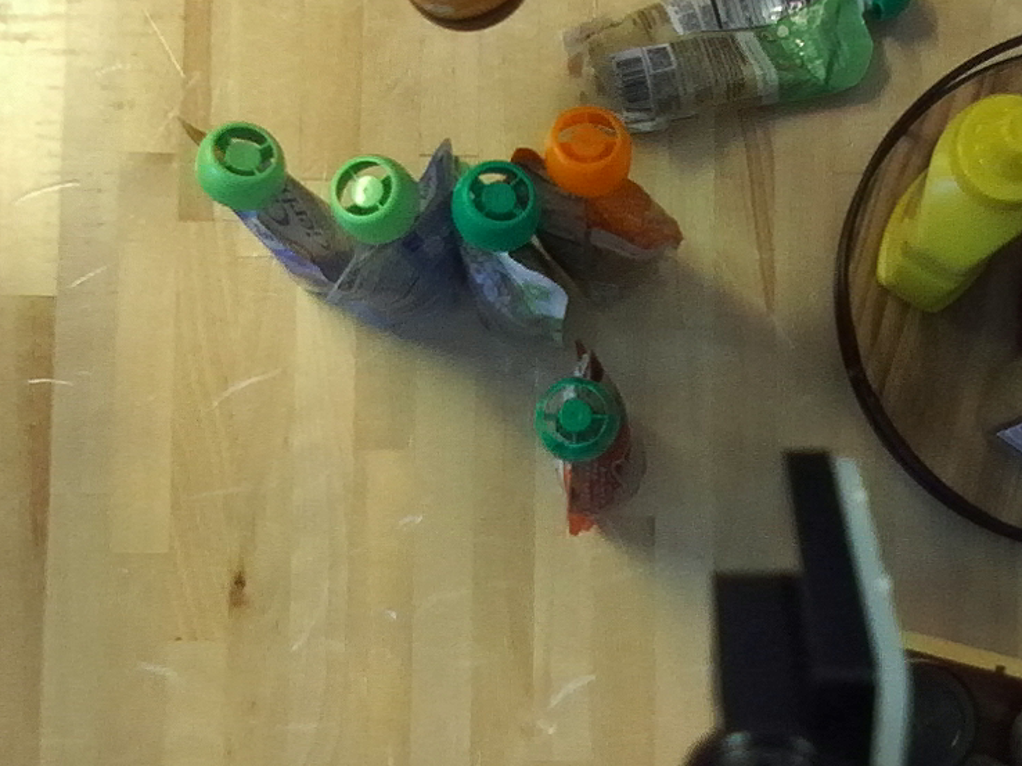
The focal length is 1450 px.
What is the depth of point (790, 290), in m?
0.689
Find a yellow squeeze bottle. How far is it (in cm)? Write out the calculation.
Location: (974, 201)
Endpoints: (926, 172), (1020, 233)
Span in the image = √((1020 - 926)² + (233 - 172)²) = 112 px
Actual span ≈ 4.3 cm
Depth = focal length × actual span / span in the image = 1450 × 4.3 / 112 = 55.7 cm
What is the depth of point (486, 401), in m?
0.683
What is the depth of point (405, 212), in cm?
54.6
